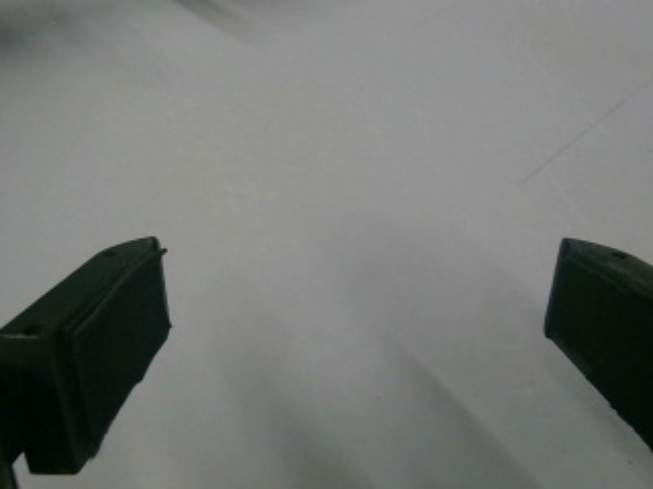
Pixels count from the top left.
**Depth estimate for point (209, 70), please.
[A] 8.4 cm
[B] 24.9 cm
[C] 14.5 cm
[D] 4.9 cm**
[B]

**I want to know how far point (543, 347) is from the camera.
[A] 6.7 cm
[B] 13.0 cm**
[B]

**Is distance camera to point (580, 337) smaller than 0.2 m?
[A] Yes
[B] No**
[A]

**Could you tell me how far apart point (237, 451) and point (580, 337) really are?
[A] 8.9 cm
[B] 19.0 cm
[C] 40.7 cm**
[A]

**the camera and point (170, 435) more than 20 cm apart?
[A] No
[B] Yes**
[A]

